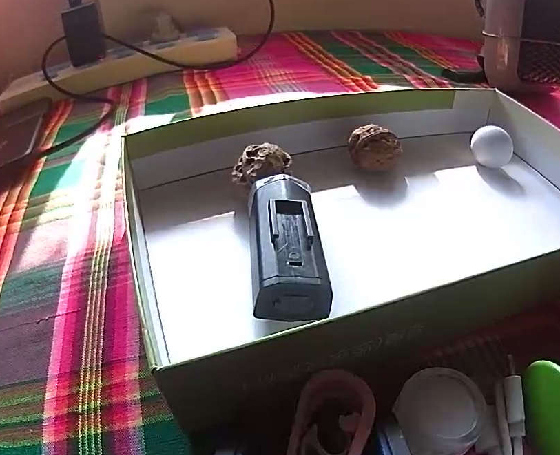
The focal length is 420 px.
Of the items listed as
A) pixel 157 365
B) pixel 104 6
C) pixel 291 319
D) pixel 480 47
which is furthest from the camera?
pixel 480 47

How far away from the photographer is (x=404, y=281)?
0.165m

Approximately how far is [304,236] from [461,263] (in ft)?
0.238

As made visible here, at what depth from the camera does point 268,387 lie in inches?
4.48

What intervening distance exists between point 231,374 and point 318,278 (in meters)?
0.048

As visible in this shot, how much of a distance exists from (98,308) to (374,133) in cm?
15.6

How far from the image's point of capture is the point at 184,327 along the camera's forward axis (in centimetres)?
14.9

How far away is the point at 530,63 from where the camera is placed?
13.20 inches

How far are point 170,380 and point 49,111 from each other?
1.157 feet

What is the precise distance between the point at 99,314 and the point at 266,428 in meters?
0.085

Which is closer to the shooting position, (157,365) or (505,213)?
(157,365)

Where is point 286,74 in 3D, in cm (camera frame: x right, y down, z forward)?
(0.4, -13.9, 36.8)

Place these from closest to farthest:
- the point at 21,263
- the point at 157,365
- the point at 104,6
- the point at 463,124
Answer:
the point at 157,365 → the point at 21,263 → the point at 463,124 → the point at 104,6

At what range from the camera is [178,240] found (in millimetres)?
188

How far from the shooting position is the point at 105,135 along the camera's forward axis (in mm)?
292

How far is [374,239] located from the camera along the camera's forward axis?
185 millimetres

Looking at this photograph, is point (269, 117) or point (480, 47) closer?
point (269, 117)

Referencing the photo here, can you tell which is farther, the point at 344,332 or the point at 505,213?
the point at 505,213

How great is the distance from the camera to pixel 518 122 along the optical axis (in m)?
0.247

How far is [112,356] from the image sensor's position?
0.142m

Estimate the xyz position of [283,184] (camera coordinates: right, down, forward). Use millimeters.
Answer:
(1, -18, 178)

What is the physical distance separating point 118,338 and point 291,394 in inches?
2.84

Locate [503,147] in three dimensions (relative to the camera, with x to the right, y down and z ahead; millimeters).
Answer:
(130, -53, 226)
